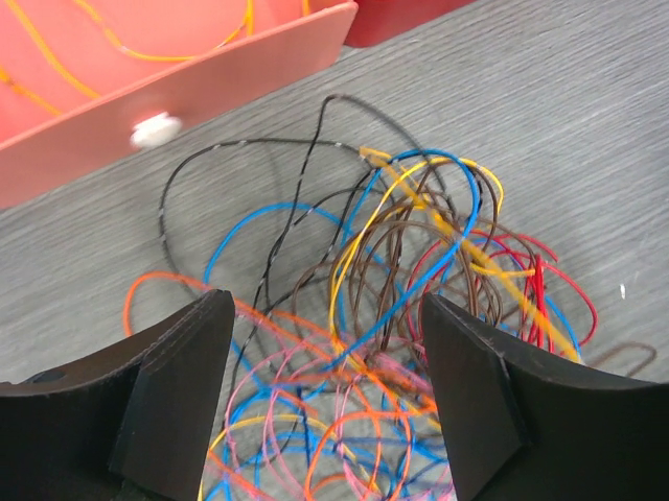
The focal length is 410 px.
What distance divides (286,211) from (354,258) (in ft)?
0.143

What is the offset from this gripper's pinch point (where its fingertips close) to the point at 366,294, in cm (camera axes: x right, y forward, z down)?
(2.0, 7.7, 0.5)

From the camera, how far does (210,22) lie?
20.2 centimetres

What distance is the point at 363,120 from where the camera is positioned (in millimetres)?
216

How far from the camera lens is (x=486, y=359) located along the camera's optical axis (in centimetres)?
8.6

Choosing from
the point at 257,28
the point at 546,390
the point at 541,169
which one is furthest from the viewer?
the point at 541,169

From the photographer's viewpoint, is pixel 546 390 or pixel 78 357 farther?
pixel 78 357

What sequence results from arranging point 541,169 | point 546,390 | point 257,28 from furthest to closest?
point 541,169 → point 257,28 → point 546,390

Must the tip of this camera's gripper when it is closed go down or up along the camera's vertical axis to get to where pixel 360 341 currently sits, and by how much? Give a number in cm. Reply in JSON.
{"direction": "down", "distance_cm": 2.8}

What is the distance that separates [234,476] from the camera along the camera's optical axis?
22.9 centimetres

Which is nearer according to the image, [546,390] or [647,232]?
[546,390]

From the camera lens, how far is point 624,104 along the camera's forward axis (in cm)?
23.2

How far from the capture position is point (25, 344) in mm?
210

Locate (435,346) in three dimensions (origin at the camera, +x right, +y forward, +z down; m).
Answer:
(0.031, 0.127, 0.029)

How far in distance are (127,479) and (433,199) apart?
0.190 metres

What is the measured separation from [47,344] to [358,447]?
6.94 inches

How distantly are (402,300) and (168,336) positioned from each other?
0.143 meters

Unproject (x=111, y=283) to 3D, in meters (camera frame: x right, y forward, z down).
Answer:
(-0.116, 0.211, 0.016)

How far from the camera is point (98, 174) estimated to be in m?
0.205

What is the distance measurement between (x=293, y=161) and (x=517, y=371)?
6.48 inches

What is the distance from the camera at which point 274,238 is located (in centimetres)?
21.8

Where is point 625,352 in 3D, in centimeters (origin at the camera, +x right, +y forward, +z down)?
(17.8, 24.9, 6.1)

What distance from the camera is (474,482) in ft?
0.309

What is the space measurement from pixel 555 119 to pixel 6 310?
1.017ft

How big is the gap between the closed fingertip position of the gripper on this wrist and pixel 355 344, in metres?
0.073

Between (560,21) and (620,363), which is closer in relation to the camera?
(560,21)

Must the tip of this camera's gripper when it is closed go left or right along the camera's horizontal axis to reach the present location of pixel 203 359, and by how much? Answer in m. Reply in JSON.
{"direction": "left", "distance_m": 0.033}
